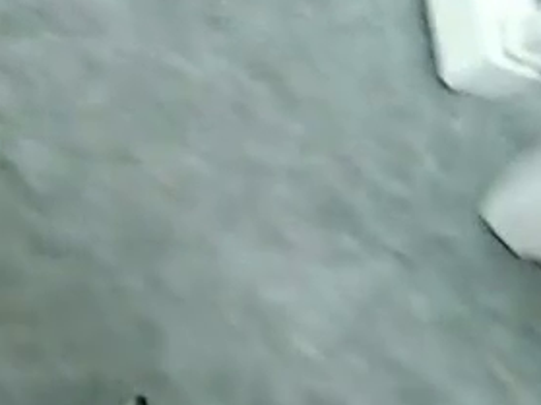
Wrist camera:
distance camera to the spot at pixel [446, 22]: 28.2 centimeters.
range to the spot at pixel [408, 299]: 23.5 centimeters.
the spot at pixel [441, 229] camera depth: 25.5 centimeters.
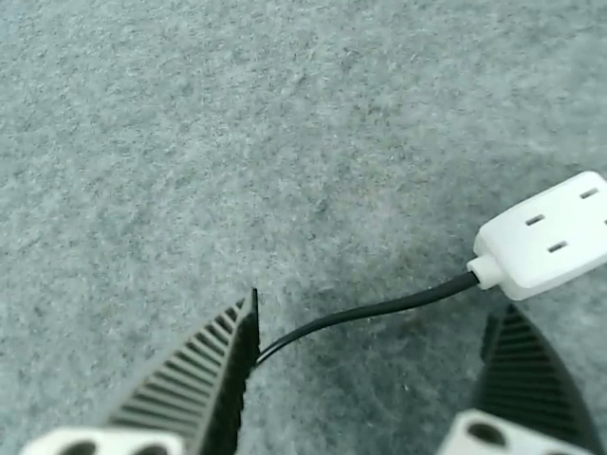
distance camera to the spot at pixel [338, 216]: 19.2 centimeters.
range to the spot at pixel [33, 248]: 21.9 centimeters.
the spot at pixel [528, 339] camera depth: 9.9 centimeters.
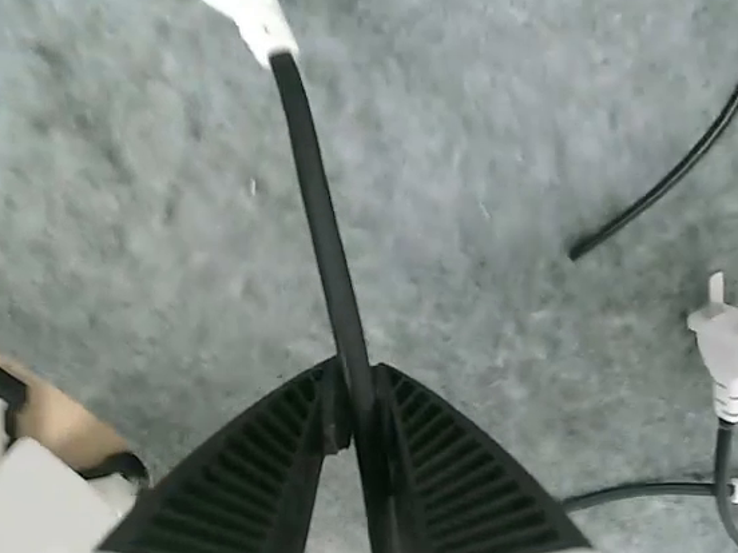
distance camera to the spot at pixel [471, 286]: 19.3 centimeters.
range to the spot at pixel [604, 376]: 20.5 centimeters.
the spot at pixel [563, 321] camera depth: 19.7 centimeters.
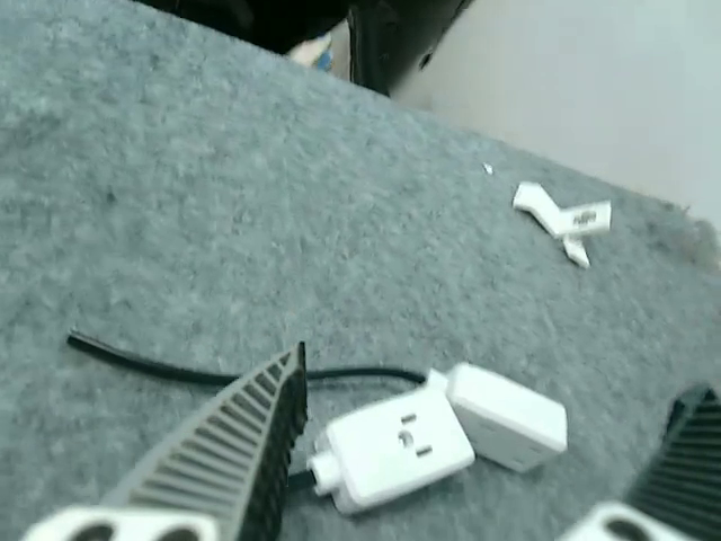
distance camera to the spot at pixel [65, 313]: 16.3 centimeters.
range to the white socket seen at [394, 445]: 16.6 centimeters.
the spot at pixel [402, 425] camera depth: 17.1 centimeters.
